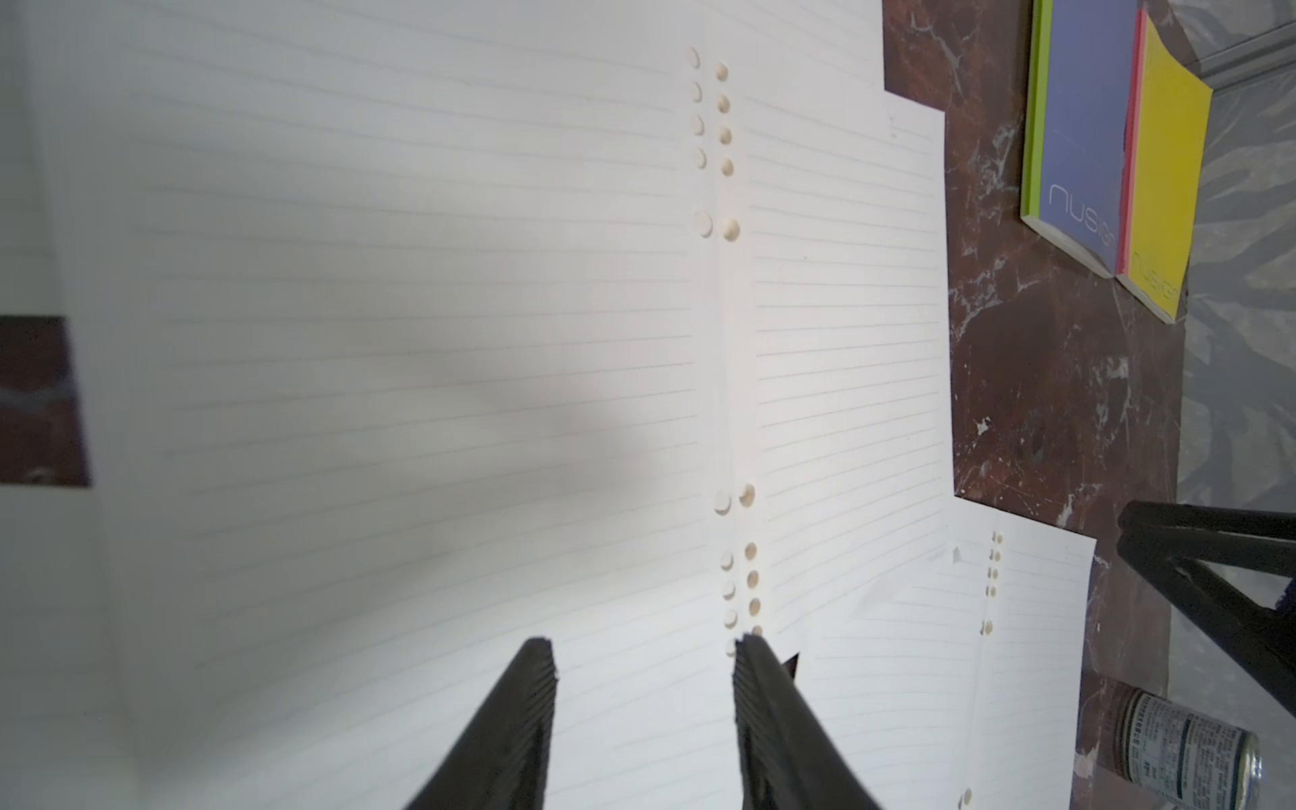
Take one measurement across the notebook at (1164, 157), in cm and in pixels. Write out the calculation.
Real span: about 21.1 cm
Edge pixels: (1148, 308), (1175, 59)
Apparent span = sqrt((1175 - 1148)^2 + (308 - 59)^2) = 250 px
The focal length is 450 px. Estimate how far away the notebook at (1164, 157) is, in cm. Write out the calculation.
Distance = focal length * real span / apparent span = 450 * 21.1 / 250 = 38.0 cm
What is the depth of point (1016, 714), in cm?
27.9
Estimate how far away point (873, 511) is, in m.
0.206
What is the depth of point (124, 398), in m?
0.089
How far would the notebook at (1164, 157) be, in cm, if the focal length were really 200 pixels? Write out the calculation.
Distance = focal length * real span / apparent span = 200 * 21.1 / 250 = 16.9 cm
